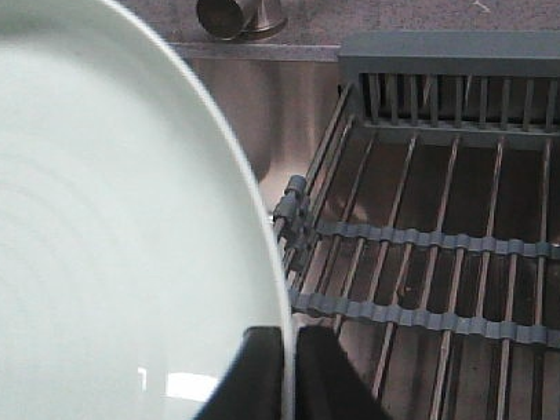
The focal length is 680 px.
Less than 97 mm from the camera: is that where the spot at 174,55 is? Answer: Nope
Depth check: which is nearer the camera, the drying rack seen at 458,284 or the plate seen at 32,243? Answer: The plate
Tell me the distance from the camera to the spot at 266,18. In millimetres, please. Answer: About 586 mm
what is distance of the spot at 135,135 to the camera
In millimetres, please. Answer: About 157 mm
